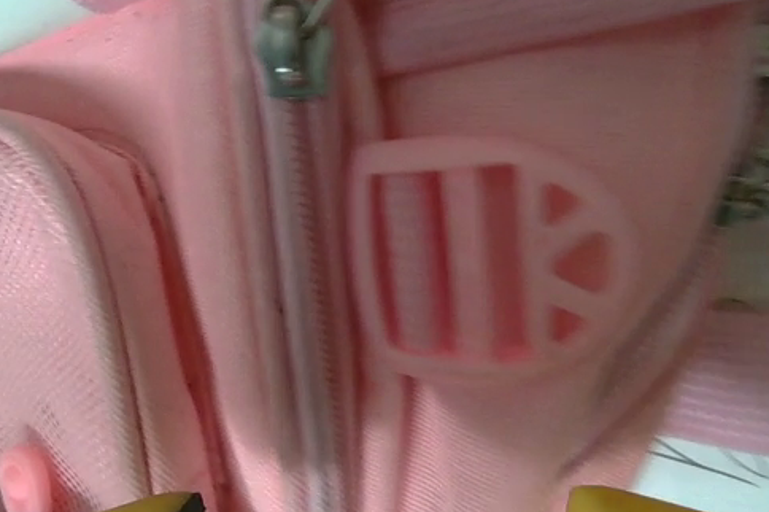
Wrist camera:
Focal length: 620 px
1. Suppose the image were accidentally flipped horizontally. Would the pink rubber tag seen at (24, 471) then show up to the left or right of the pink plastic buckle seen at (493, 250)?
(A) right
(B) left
A
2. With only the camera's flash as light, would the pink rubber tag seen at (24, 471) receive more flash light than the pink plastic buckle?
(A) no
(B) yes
A
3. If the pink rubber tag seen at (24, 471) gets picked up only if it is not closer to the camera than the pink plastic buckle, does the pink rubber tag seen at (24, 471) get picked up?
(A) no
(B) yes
B
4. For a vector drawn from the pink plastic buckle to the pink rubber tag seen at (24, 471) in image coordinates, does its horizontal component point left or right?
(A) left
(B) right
A
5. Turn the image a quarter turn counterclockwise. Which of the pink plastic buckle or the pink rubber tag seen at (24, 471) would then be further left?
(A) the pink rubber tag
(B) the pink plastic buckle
B
